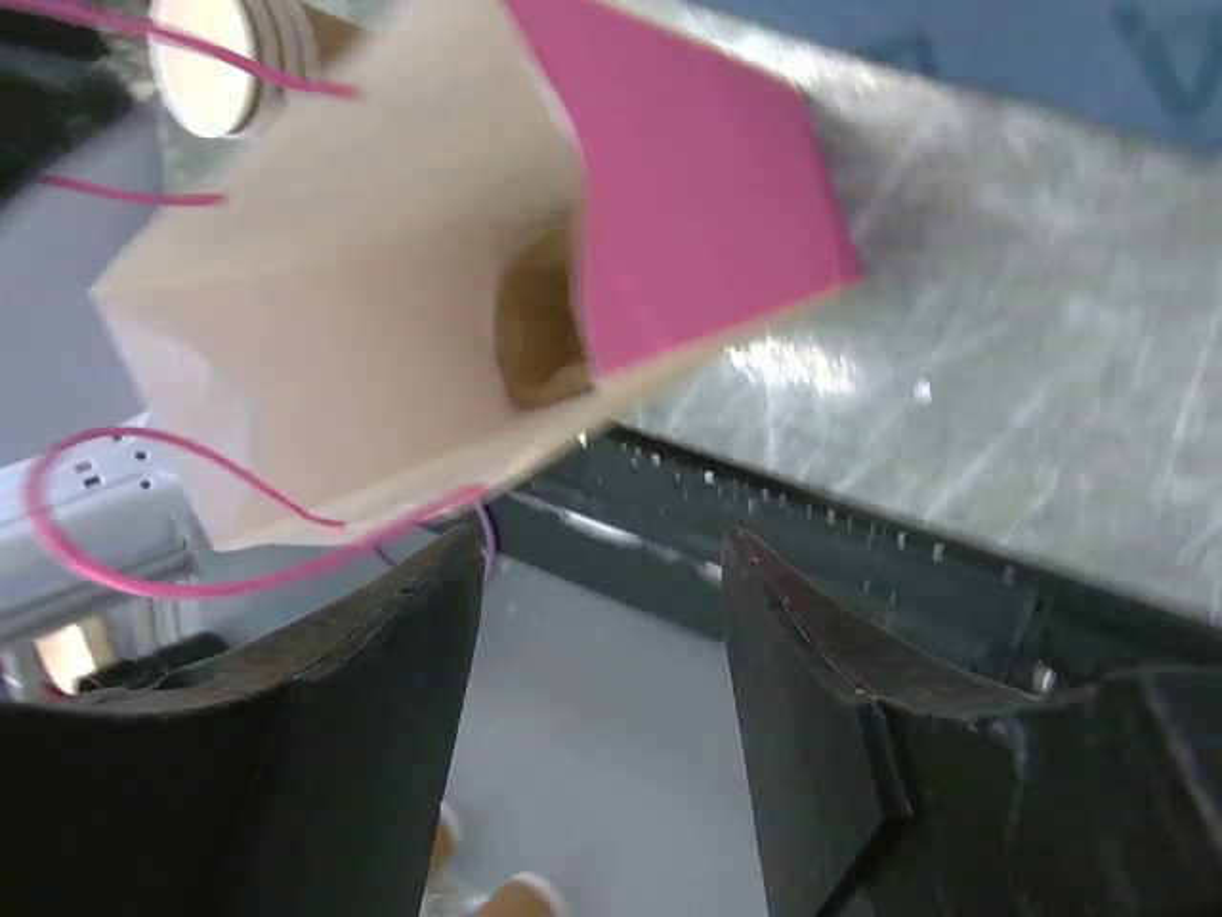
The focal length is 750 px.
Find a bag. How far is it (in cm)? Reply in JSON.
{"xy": [337, 325], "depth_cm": 35.3}
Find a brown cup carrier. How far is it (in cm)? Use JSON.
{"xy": [541, 354], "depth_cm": 45.7}
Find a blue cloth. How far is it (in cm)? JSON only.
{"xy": [1131, 65], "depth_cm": 32.4}
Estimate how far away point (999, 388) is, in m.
0.387
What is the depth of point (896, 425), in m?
0.417
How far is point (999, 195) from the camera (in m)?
0.364
